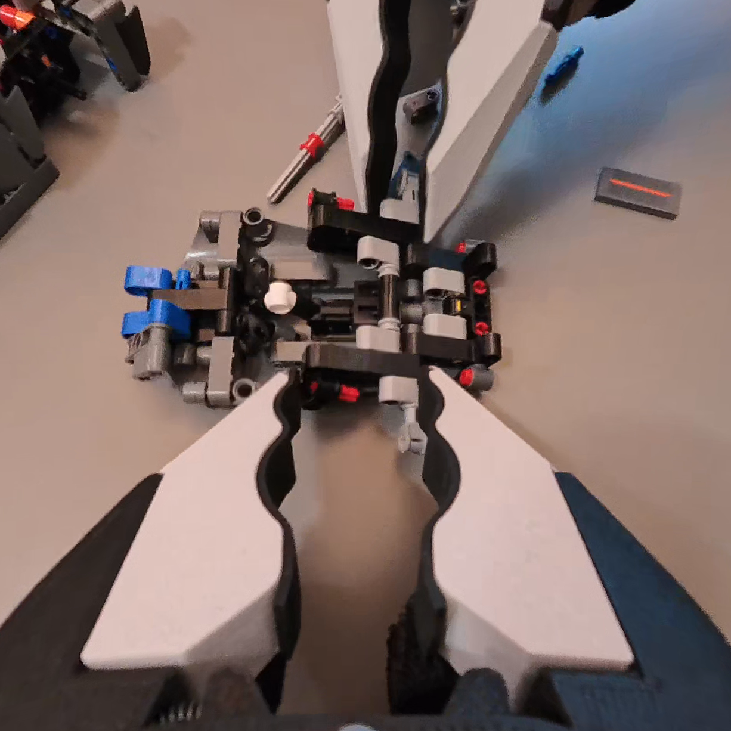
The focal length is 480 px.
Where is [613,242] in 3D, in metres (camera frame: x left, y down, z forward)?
(-0.097, -0.046, 0.198)

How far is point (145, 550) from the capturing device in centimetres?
7.3

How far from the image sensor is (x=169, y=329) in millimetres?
153

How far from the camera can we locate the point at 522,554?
0.073 metres

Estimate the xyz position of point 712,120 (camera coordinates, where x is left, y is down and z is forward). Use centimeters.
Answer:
(-15.1, -10.3, 22.6)

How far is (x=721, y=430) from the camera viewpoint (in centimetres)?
16.3

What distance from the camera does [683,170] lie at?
0.214 meters

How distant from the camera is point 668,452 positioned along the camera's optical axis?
6.30 inches

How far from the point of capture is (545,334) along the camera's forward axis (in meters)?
0.180

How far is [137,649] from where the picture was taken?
5.8cm

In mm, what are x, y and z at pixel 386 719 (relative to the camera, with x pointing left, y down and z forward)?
(-2, 39, 48)

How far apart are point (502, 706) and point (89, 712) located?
0.159ft

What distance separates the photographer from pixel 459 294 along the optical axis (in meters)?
0.167
